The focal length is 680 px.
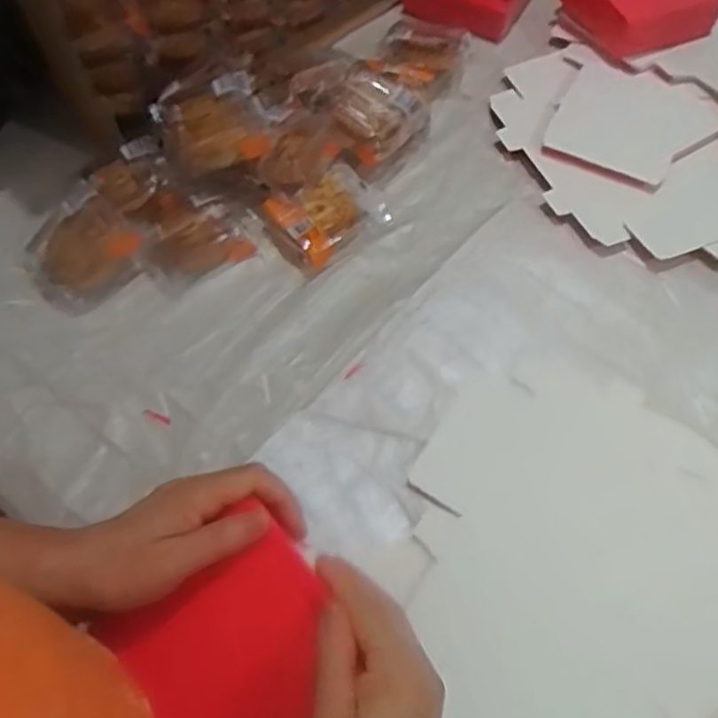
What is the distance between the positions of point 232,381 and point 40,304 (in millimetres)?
206

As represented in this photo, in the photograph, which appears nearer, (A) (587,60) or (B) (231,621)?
(B) (231,621)

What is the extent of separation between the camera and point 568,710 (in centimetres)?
46.6

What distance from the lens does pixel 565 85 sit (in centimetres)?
75.1

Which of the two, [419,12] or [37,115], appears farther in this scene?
[419,12]

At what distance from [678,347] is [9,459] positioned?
0.580 meters

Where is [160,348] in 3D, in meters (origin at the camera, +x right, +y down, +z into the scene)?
(-0.178, -0.009, 0.612)

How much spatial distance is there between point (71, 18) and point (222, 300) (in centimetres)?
30.7

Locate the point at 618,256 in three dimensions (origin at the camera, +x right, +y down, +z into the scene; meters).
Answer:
(0.248, -0.098, 0.653)

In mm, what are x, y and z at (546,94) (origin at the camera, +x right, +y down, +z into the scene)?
(205, -290, 748)

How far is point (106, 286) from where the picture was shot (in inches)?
25.47

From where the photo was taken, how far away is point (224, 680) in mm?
368

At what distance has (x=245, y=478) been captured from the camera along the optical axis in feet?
1.344

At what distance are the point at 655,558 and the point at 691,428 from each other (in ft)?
0.390

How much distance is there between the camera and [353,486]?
21.93 inches

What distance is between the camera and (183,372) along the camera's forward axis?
1.958 ft

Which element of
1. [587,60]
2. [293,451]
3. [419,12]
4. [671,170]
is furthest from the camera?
[419,12]

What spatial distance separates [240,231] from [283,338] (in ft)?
0.398

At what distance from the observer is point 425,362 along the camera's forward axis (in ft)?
1.989

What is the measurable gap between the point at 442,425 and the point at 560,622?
0.571 feet

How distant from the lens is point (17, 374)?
60.4 cm

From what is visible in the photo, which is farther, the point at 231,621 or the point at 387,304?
the point at 387,304

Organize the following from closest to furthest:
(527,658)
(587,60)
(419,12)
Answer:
1. (527,658)
2. (587,60)
3. (419,12)
